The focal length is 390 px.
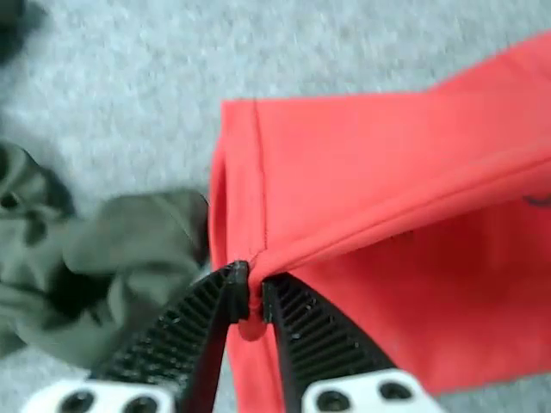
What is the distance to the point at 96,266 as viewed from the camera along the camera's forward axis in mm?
179

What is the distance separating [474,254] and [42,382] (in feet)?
0.716

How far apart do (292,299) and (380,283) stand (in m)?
0.080

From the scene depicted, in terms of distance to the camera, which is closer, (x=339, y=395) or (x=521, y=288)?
(x=339, y=395)

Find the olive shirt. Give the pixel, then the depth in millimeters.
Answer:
[95, 259], 176 millimeters

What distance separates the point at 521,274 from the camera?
16.8 cm

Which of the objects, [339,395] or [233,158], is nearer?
[339,395]

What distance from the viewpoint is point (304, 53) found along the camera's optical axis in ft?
0.705

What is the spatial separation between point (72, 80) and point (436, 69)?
0.666 feet

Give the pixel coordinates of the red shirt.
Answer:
(387, 190)

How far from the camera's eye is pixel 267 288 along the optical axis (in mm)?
117

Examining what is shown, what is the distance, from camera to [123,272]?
7.35 inches

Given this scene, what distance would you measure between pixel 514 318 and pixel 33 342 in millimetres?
198

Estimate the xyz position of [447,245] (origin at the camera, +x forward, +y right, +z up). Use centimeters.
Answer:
(17.5, 8.1, -1.9)

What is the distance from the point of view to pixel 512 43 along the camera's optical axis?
0.666ft

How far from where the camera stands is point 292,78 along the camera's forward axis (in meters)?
0.213

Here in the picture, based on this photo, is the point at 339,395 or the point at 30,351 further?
the point at 30,351

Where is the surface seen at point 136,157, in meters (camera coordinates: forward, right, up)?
(0.216, -0.071, 0.025)

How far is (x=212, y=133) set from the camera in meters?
0.213
